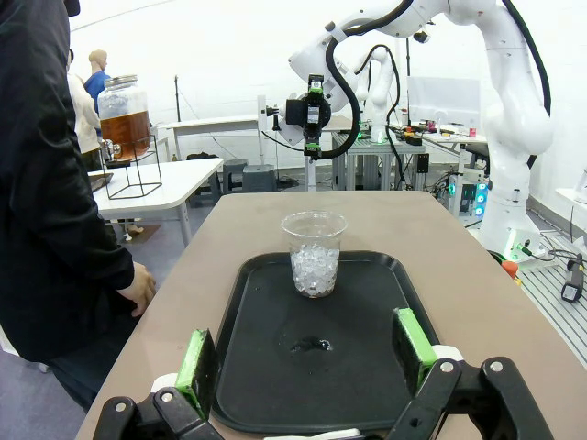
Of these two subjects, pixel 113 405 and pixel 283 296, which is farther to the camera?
pixel 283 296

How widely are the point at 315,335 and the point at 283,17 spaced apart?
155.17 inches

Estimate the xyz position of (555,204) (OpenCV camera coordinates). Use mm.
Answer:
(2446, -195, 2429)

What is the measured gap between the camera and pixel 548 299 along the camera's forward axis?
59.0 centimetres

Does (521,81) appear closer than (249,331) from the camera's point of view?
No

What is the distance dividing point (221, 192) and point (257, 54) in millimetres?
1718

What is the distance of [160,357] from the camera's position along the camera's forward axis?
14.50 inches

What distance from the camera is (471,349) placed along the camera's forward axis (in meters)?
0.35

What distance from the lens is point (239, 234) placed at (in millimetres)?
687

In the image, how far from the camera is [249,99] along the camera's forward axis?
3.79m

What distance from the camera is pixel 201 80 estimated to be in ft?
12.23

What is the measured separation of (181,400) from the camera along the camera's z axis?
9.1 cm

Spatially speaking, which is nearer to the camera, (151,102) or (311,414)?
(311,414)

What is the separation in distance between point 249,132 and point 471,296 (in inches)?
134.96

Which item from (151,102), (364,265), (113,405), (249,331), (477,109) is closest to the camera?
(113,405)

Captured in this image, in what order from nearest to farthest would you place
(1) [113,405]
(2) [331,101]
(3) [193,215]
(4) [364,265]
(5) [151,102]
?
(1) [113,405]
(4) [364,265]
(2) [331,101]
(3) [193,215]
(5) [151,102]

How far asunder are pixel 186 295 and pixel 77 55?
16.519ft

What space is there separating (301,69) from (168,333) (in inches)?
24.48

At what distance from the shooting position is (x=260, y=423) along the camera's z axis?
0.932ft

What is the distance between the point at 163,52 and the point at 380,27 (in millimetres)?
3931

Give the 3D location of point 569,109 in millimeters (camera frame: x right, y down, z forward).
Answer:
(2347, -992, 2002)

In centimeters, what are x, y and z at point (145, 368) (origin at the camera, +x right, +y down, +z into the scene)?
(-18.0, 17.4, 34.9)

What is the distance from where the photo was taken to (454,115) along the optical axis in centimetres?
218.3
